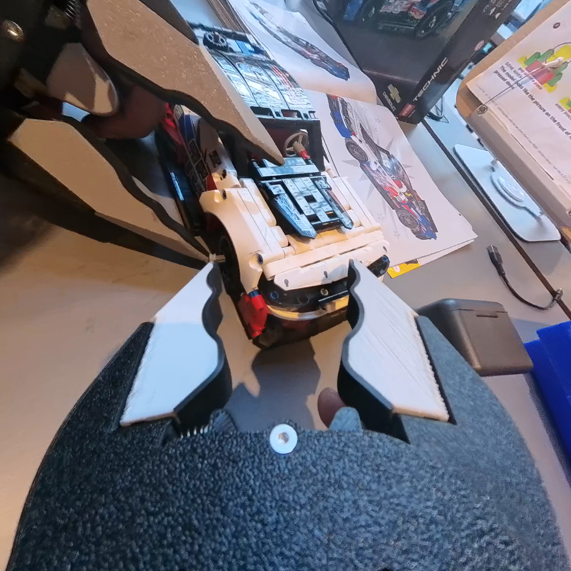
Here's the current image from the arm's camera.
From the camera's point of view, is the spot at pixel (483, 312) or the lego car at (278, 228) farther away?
the spot at pixel (483, 312)
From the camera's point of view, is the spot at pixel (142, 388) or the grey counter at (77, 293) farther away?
the grey counter at (77, 293)
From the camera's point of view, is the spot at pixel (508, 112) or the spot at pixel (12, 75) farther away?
the spot at pixel (508, 112)
